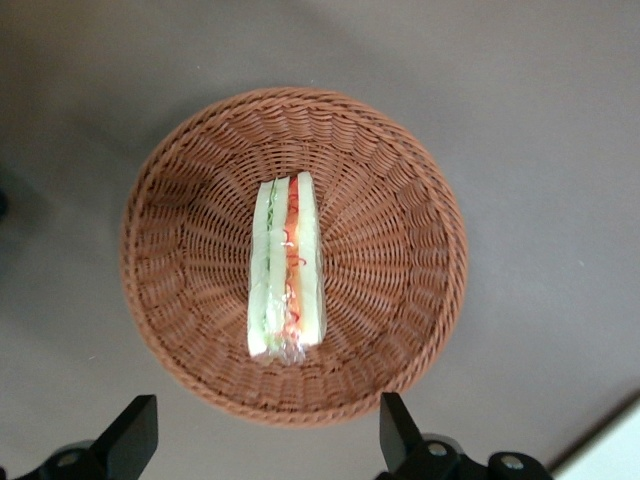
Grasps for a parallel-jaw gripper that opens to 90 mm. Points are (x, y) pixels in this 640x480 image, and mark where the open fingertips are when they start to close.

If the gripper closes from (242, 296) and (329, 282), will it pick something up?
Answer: Yes

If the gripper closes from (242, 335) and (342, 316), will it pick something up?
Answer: Yes

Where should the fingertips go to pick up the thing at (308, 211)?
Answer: [[231, 285], [338, 276]]

